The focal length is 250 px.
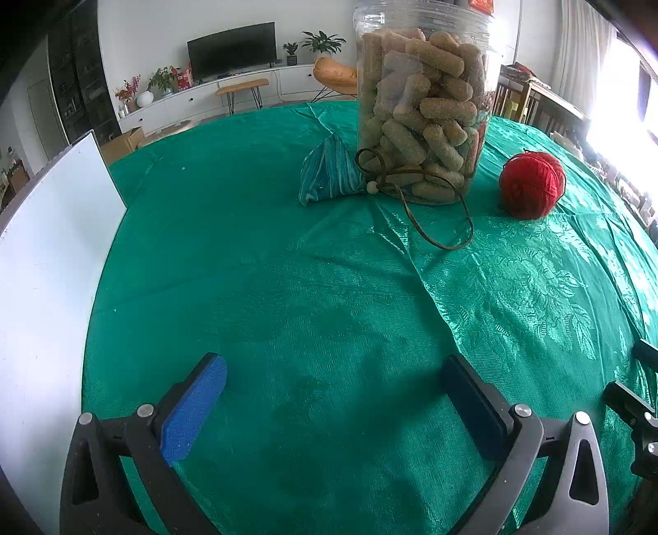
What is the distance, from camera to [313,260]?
0.150 meters

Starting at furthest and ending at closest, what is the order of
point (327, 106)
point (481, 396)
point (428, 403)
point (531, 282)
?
point (327, 106), point (531, 282), point (428, 403), point (481, 396)

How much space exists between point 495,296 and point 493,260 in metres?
0.032

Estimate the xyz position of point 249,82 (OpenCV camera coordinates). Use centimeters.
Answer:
(-79.2, -189.4, 174.9)

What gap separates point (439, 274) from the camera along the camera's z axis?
0.144 metres

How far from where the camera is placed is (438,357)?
0.114 metres

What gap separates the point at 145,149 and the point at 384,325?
1.515 feet

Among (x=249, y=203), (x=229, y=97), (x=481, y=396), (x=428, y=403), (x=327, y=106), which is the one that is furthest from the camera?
(x=229, y=97)

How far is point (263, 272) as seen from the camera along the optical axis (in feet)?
0.477

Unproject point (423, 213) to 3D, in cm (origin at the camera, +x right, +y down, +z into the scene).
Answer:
(6.8, -5.1, 17.6)

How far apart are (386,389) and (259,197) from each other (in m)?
0.165

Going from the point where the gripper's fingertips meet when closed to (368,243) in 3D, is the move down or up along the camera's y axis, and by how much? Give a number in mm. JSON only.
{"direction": "up", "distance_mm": 59}

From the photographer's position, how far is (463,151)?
15.0 cm

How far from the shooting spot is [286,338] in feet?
0.398

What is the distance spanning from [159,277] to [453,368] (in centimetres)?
18.1

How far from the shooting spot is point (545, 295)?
13.3 centimetres

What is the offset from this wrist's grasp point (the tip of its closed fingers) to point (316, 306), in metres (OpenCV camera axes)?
(-0.008, -0.022, 0.001)

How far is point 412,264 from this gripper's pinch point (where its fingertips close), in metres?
0.069

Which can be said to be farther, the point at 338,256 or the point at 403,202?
the point at 403,202

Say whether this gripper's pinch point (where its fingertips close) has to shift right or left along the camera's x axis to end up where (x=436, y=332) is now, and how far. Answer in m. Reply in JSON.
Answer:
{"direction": "right", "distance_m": 0.054}

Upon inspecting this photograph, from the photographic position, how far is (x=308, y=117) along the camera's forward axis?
30.9cm

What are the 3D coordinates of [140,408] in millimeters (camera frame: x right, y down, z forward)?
(-66, 43, 60)

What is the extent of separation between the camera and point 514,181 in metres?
0.164

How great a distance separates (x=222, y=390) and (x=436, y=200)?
190 mm

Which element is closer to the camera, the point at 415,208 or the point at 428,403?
the point at 428,403

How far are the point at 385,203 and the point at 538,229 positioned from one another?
15.5 centimetres

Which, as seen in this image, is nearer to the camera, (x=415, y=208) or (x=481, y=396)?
(x=481, y=396)
